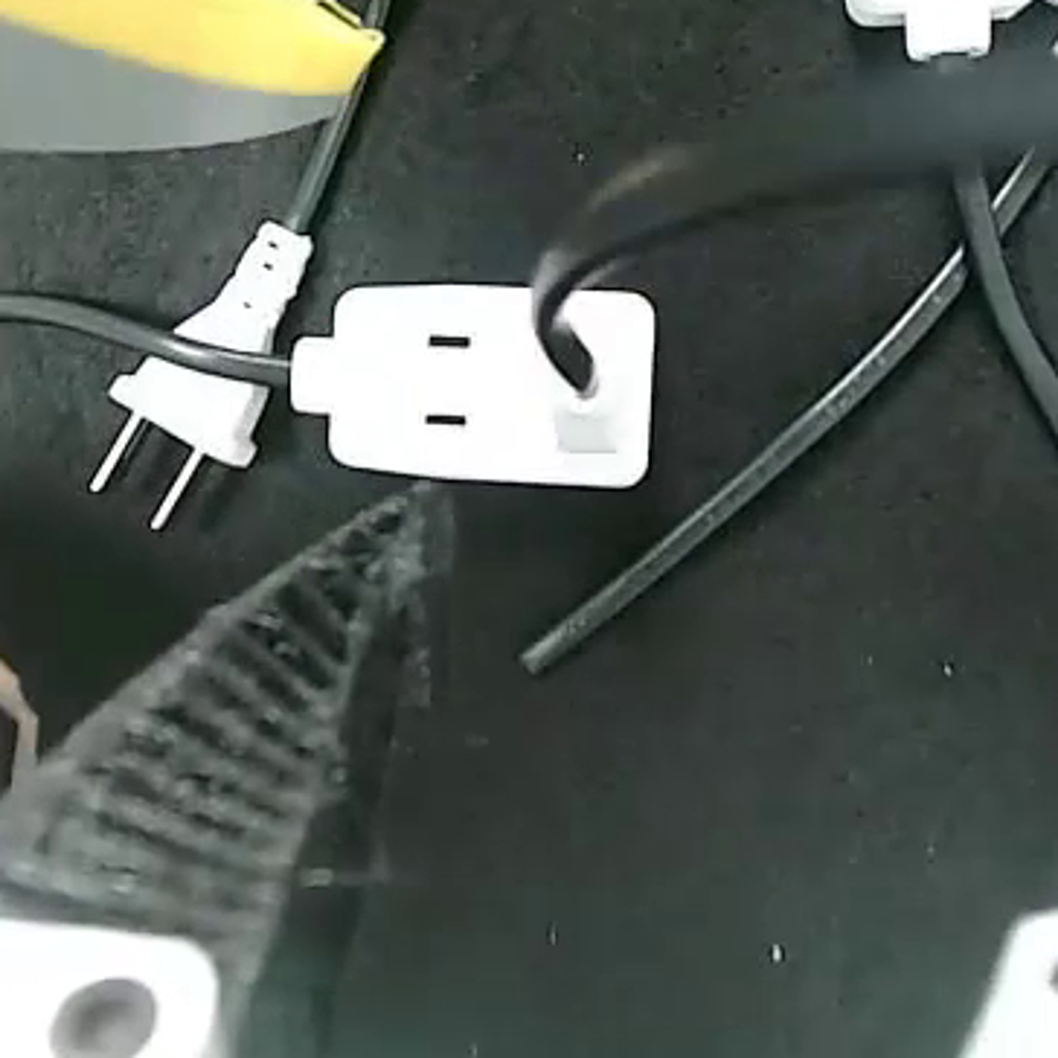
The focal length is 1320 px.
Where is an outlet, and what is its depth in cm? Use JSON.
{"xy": [466, 388], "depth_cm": 20.0}
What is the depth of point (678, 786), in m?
0.216
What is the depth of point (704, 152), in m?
0.213
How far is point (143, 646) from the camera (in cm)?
22.6
